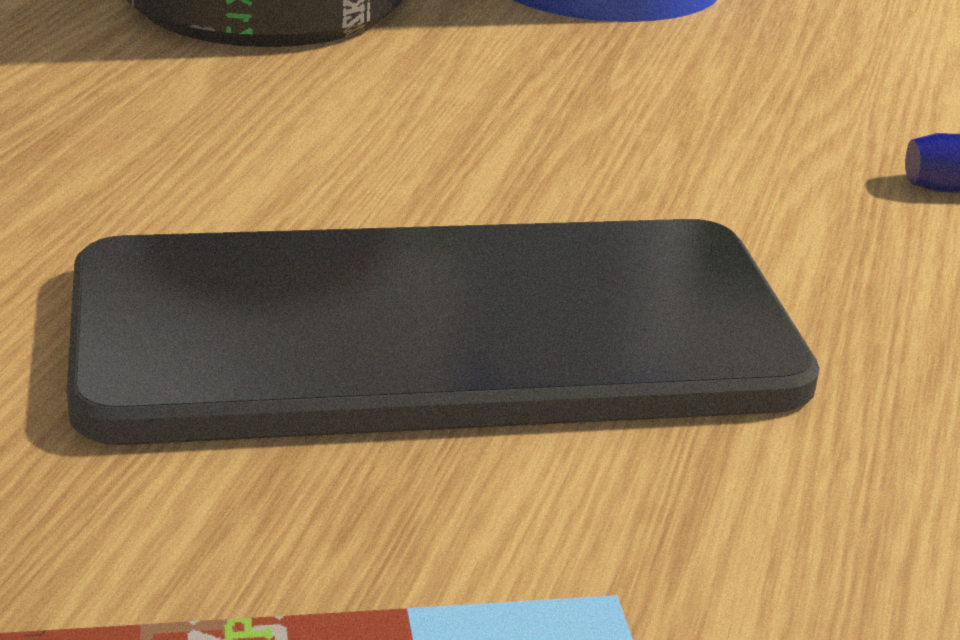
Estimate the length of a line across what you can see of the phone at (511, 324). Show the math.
Real size ≈ 14.3 cm
Edges: (70, 342), (787, 314)
Apparent size = √((787 - 70)² + (342 - 314)²) = 718 px
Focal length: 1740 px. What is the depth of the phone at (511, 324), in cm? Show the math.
Depth = focal length · real size / apparent size = 1740 · 14.3 / 718 = 34.7 cm
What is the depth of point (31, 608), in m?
0.278
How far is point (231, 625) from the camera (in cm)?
25.3
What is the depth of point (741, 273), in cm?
37.1
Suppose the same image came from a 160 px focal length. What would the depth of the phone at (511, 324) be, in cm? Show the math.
Depth = focal length · real size / apparent size = 160 · 14.3 / 718 = 3.2 cm
